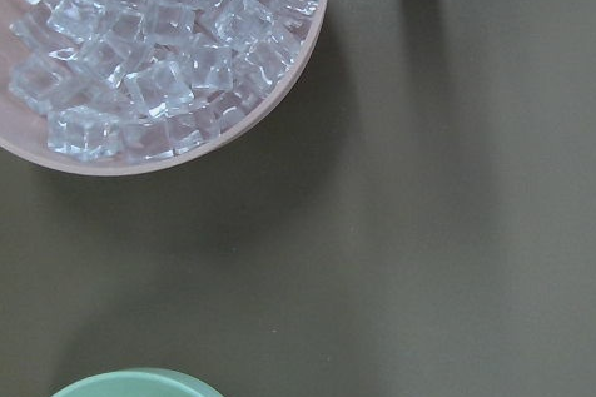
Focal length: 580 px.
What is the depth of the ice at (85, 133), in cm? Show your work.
Real size ≈ 3.4 cm
Edges: (48, 133), (120, 133)
Size in the image = 120 - 48 = 72 px
Depth = focal length * real size / size in the image = 580 * 3.4 / 72 = 27.4 cm
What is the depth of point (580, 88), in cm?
35.2
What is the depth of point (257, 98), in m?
0.284
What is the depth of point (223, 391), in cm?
34.9
